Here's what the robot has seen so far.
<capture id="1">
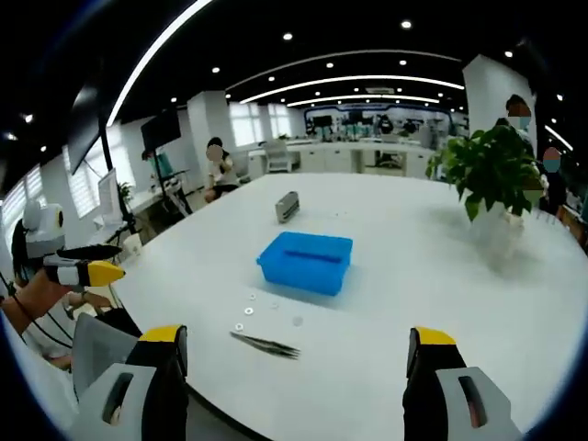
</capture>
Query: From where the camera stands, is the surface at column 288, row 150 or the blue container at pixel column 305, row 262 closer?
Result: the blue container at pixel column 305, row 262
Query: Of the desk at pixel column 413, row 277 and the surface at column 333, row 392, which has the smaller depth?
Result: the surface at column 333, row 392
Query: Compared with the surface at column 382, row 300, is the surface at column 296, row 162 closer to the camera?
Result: nope
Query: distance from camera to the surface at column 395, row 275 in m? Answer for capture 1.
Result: ~0.352 m
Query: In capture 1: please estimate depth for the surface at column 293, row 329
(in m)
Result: ~0.285 m
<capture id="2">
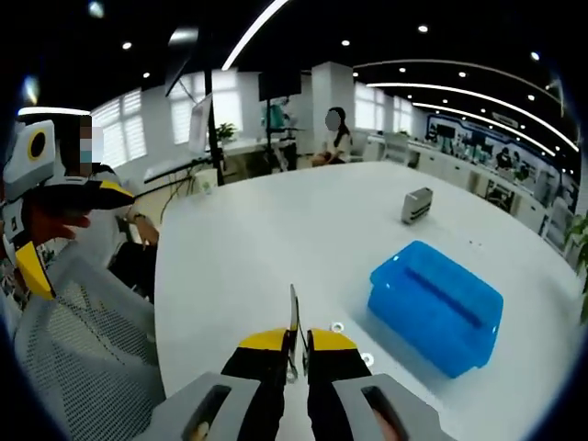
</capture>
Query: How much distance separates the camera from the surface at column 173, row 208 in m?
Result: ~0.507 m
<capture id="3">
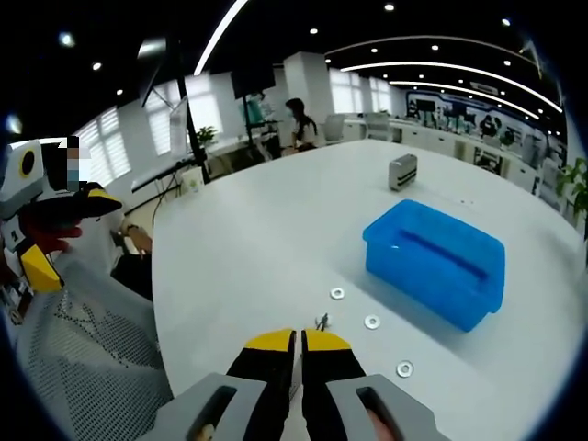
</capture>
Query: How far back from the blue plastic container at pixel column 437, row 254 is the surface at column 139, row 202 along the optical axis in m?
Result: ~3.040 m
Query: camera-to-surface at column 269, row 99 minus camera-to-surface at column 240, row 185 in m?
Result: ~3.318 m
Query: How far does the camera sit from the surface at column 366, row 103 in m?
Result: ~4.955 m
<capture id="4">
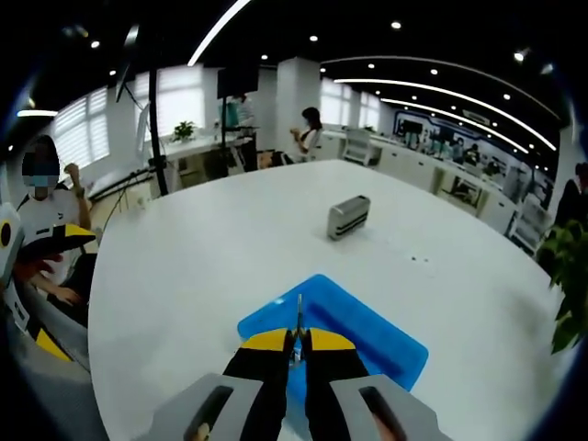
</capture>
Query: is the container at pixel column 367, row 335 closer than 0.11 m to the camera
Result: nope
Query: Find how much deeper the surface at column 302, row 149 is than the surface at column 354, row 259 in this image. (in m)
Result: ~1.704 m
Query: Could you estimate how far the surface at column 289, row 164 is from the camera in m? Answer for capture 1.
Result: ~2.971 m
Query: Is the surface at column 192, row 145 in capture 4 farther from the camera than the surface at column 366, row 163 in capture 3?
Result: yep
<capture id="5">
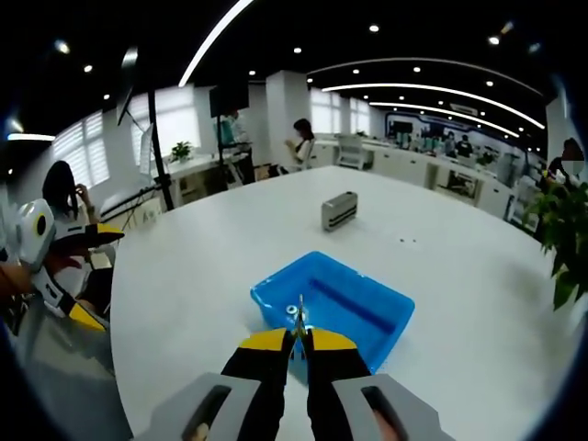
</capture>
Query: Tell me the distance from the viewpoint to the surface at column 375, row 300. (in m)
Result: ~0.229 m
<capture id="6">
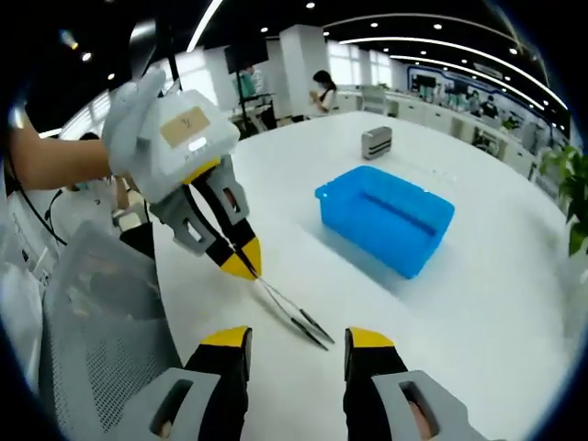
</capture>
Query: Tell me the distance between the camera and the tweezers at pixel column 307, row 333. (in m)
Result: ~0.169 m
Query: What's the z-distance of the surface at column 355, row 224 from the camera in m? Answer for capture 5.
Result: ~0.469 m
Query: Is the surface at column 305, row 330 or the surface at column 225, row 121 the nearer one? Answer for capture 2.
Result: the surface at column 305, row 330
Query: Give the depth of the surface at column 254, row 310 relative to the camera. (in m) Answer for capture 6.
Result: ~0.199 m
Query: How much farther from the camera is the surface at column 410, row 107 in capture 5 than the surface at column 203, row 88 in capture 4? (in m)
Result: 1.475 m
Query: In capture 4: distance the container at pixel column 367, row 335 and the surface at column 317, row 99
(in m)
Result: ~4.661 m
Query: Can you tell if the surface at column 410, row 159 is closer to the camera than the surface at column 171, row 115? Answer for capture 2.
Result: yep
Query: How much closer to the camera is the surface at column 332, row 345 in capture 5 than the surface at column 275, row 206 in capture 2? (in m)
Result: 0.390 m
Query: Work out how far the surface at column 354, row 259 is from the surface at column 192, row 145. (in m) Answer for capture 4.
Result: ~2.247 m
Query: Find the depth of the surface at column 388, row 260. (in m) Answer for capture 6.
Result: ~0.208 m
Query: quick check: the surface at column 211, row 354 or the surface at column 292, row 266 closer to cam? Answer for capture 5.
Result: the surface at column 211, row 354
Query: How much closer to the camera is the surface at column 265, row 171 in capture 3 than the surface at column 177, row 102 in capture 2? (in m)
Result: 2.168 m
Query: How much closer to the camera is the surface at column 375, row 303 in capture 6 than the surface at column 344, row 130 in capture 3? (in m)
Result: 2.694 m
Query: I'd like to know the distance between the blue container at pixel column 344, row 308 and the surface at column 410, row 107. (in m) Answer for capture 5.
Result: ~6.942 m
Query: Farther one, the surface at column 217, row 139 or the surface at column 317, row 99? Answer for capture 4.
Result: the surface at column 317, row 99
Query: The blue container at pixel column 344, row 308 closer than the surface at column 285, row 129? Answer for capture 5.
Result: yep
